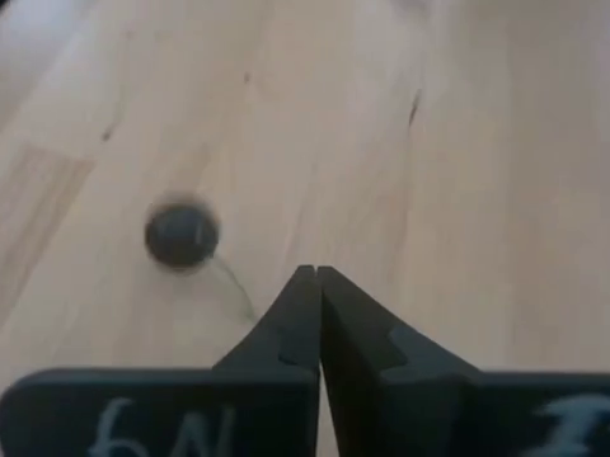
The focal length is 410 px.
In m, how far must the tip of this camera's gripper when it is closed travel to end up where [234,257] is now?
0.061

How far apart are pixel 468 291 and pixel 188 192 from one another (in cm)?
12.2

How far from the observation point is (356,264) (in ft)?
0.559

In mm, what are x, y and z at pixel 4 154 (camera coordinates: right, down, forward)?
(-129, -32, 167)

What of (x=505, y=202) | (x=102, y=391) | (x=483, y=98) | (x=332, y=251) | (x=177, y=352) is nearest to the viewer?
(x=102, y=391)

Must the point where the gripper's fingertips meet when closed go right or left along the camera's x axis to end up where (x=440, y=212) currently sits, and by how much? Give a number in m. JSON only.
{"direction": "right", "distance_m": 0.058}

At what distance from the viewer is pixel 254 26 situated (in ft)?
0.751

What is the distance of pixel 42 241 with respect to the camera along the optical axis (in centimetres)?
15.2

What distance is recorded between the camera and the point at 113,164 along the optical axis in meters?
0.173

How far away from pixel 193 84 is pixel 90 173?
6.8 centimetres

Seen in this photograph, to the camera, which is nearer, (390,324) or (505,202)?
(390,324)

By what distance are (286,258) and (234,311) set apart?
0.030 meters

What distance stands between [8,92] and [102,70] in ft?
0.144

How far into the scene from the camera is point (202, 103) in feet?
0.646

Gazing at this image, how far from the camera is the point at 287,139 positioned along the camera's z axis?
195mm

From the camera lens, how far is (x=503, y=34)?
0.259 metres

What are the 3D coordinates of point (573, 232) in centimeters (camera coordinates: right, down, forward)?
(12.2, 0.2, 19.7)

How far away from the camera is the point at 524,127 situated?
224 millimetres

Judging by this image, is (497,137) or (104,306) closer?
(104,306)

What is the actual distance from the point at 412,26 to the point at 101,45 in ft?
0.581

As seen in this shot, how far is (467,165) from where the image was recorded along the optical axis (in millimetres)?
205

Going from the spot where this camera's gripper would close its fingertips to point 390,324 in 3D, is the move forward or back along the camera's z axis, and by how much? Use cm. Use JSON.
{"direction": "back", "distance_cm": 3.4}

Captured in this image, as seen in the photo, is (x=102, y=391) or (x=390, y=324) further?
(x=390, y=324)

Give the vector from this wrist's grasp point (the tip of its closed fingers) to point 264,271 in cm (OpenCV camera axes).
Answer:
(-1.8, -0.1, 5.2)

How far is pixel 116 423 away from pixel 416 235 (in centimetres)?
16.0

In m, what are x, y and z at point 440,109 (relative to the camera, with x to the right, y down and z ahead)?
(0.070, -0.062, 0.220)

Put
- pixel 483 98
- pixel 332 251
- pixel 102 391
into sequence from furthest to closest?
pixel 483 98 > pixel 332 251 > pixel 102 391
